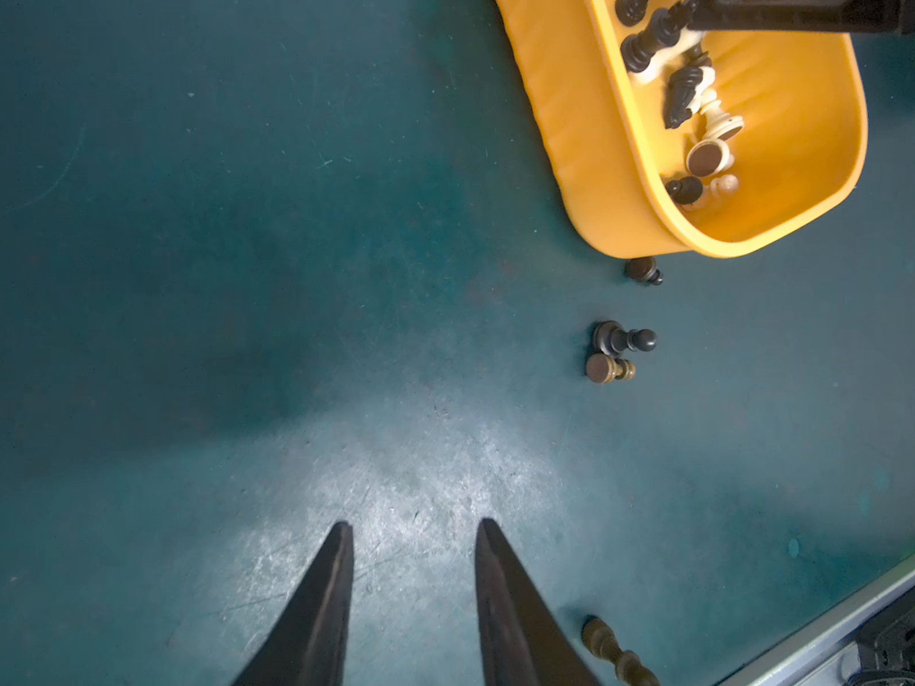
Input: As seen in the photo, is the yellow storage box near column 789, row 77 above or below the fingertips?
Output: above
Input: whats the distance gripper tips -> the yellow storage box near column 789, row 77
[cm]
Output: 31.1 centimetres
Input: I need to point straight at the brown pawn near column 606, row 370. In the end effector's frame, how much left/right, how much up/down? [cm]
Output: right: 10.5 centimetres, then down: 2.3 centimetres
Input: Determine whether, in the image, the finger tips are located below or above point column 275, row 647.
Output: above
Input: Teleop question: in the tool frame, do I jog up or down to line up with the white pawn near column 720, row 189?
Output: up
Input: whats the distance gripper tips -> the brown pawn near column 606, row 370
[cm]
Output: 15.8 centimetres
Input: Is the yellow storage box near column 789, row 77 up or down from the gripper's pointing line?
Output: up
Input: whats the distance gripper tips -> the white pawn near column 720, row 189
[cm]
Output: 26.3 centimetres
